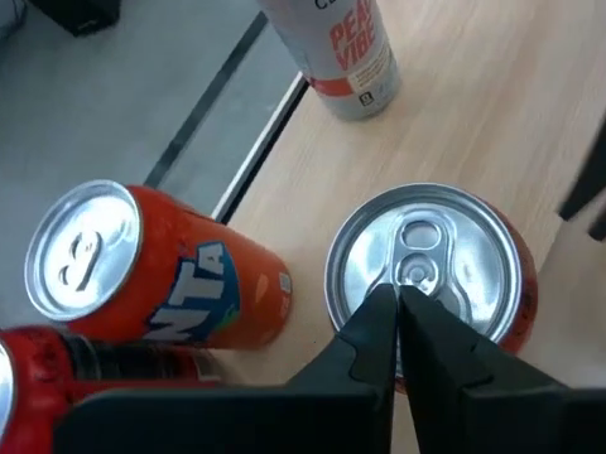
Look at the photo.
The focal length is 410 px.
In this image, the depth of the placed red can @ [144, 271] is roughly 6 inches.
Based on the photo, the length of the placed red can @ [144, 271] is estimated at 5 inches.
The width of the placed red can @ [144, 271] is 2 inches.
